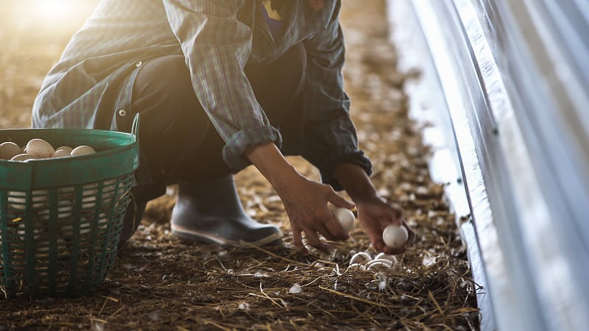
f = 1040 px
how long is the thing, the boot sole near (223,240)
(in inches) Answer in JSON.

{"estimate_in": 10.3}

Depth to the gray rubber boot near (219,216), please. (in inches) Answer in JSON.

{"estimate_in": 97.6}

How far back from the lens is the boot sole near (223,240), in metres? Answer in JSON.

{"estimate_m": 2.443}

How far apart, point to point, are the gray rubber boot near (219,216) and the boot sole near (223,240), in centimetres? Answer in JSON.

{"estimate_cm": 6.7}

